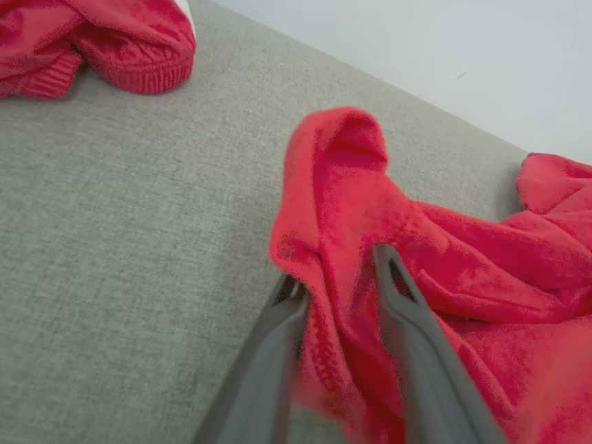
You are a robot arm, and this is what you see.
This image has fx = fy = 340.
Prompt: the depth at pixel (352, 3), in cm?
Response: About 45.2 cm.

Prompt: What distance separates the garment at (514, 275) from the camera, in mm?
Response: Roughly 139 mm.

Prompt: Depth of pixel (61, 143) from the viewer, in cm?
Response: Approximately 13.8 cm.

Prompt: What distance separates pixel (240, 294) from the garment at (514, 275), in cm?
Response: About 11.6 cm apart.

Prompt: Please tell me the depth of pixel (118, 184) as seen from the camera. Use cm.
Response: It's roughly 13.6 cm from the lens.

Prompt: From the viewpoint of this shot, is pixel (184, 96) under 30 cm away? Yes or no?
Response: Yes

